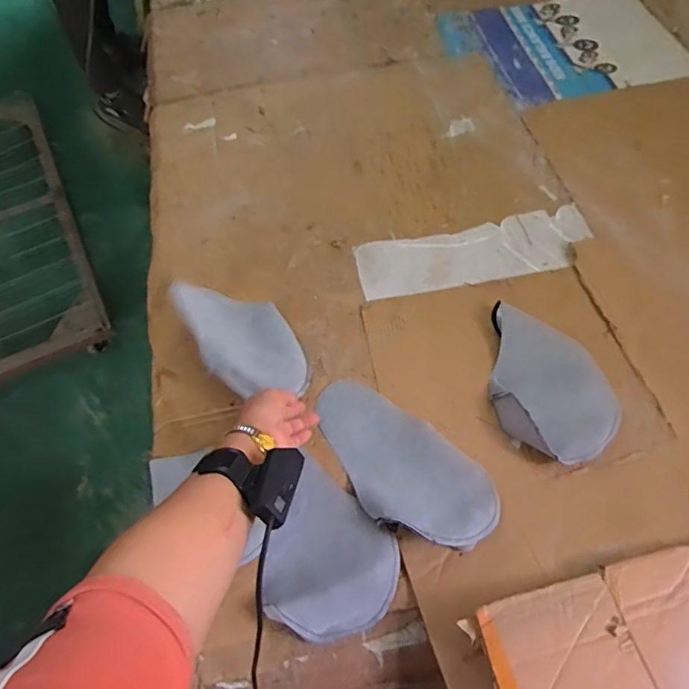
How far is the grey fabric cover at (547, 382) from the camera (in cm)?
73.2
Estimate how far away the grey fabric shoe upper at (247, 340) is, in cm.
77.0
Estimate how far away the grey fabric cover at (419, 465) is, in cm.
70.9
